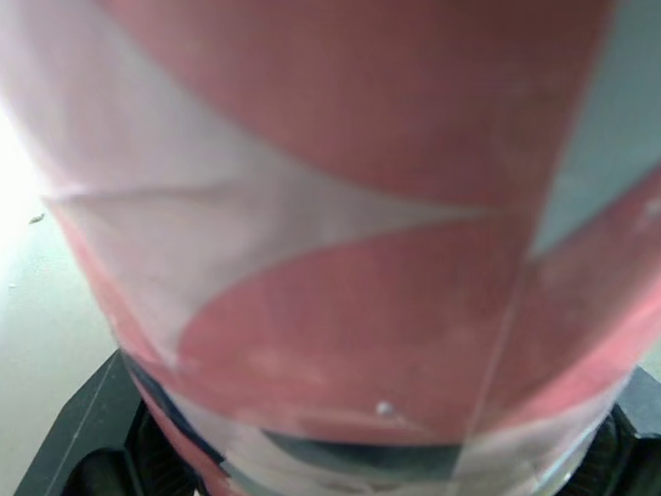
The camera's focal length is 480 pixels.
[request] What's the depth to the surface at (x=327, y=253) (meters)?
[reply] Relative to the camera, the surface at (x=327, y=253) sits at a depth of 0.047 meters.
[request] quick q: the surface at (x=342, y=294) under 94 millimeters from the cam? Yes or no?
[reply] yes
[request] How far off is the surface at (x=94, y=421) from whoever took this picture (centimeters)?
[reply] The distance between the lens and the surface at (x=94, y=421) is 6.3 centimeters.
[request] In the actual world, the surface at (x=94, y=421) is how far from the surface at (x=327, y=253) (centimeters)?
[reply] The distance separating the surface at (x=94, y=421) and the surface at (x=327, y=253) is roughly 4.2 centimeters.
